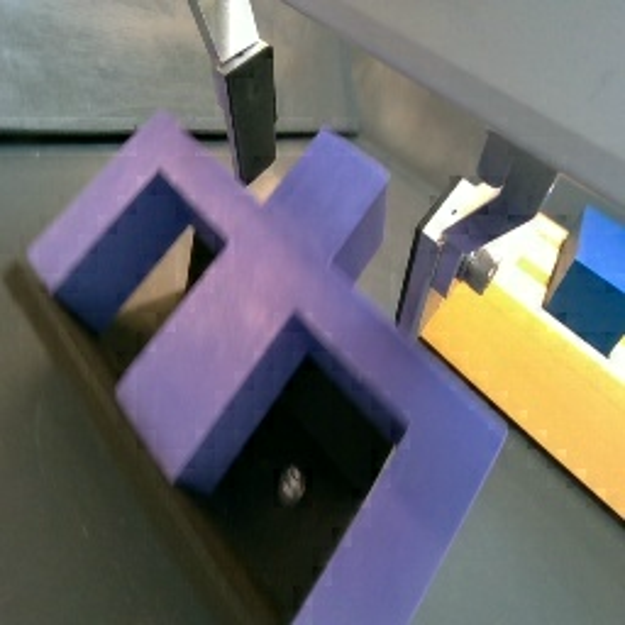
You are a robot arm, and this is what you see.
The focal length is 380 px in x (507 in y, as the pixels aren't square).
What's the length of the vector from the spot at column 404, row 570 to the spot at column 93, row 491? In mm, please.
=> About 102 mm
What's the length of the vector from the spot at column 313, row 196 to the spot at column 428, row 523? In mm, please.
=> About 84 mm
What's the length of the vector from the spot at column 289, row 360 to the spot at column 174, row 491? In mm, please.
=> About 51 mm
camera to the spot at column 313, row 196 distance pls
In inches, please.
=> About 5.2 in
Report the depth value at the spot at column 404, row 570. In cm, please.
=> About 9.1 cm
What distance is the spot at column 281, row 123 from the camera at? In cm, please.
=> About 43.7 cm
